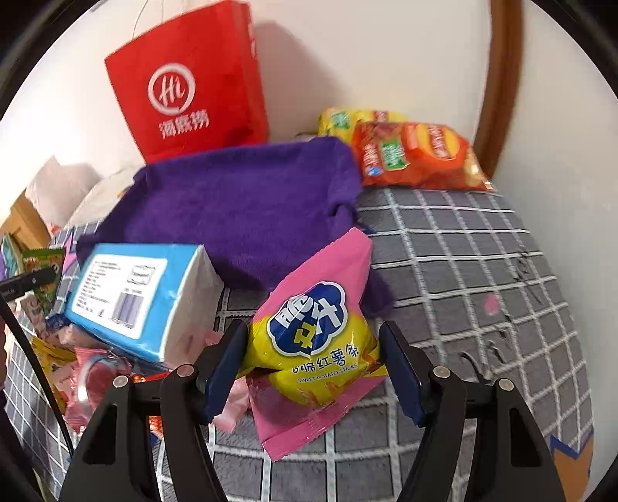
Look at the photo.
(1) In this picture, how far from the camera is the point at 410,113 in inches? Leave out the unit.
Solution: 15.2
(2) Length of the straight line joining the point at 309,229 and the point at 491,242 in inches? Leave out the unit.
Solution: 8.3
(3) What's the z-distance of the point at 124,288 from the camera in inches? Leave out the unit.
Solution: 5.4
